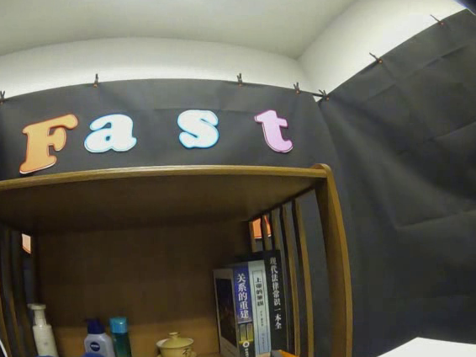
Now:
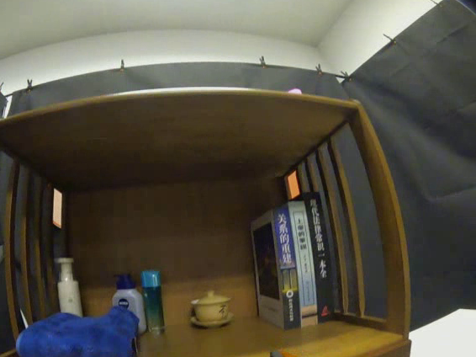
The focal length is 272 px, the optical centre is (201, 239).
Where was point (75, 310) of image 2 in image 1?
[51, 352]
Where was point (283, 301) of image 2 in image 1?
[240, 349]
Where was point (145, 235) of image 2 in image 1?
[112, 278]
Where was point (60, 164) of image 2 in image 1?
[28, 217]
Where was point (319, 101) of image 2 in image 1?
[287, 172]
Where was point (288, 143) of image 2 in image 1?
[254, 201]
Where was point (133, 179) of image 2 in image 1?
[99, 225]
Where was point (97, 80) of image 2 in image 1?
[70, 94]
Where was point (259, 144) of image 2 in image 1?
[224, 202]
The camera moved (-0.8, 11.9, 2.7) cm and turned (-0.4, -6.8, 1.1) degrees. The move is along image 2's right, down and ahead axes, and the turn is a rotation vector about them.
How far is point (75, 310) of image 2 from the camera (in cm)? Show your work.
Match in image 1: (51, 352)
Lens distortion: too large to triangulate
Depth ≈ 48.7 cm
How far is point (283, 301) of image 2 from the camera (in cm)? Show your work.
Match in image 1: (240, 349)
Lens distortion: too large to triangulate
Depth ≈ 45.2 cm
